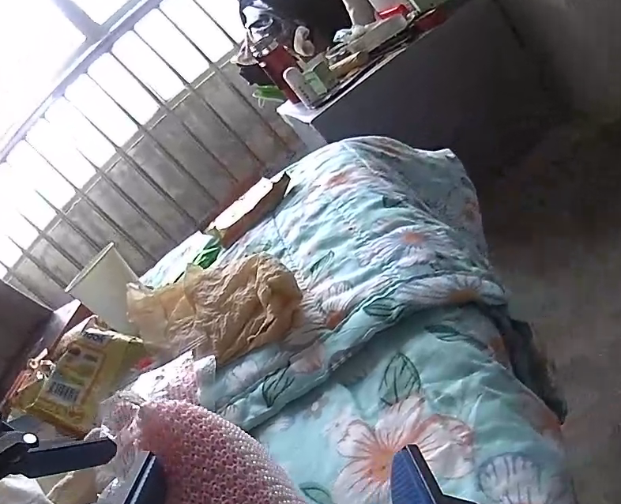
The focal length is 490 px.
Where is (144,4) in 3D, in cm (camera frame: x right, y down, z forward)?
(-74.2, -120.9, 200.2)

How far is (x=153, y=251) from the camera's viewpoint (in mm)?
2481

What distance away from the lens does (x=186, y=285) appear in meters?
0.371

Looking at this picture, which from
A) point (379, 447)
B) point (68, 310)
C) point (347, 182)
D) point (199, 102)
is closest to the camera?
point (379, 447)

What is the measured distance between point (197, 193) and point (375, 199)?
215.8 cm

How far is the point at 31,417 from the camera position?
0.332 m

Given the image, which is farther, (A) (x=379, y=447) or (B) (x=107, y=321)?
(B) (x=107, y=321)

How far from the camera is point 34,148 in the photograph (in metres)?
2.129

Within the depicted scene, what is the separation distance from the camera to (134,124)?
2.223 m

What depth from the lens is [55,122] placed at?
2.110 m

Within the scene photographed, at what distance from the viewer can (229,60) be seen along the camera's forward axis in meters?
2.209

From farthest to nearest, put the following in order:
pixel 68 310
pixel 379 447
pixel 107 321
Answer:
pixel 68 310 > pixel 107 321 > pixel 379 447

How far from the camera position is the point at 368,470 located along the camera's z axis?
7.71 inches

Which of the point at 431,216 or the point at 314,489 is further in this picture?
the point at 431,216

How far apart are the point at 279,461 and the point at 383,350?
0.080m

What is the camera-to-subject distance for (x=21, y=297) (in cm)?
134.8

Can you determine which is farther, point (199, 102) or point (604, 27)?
point (199, 102)

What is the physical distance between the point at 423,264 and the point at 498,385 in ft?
0.317

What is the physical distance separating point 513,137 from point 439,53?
29.7 cm

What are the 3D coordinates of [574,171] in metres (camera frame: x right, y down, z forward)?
(0.613, -0.210, 1.010)

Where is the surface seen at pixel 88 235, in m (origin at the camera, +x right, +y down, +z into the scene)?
(-1.150, -0.118, 2.370)

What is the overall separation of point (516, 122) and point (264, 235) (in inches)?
38.18

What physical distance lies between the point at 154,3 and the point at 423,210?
7.069ft
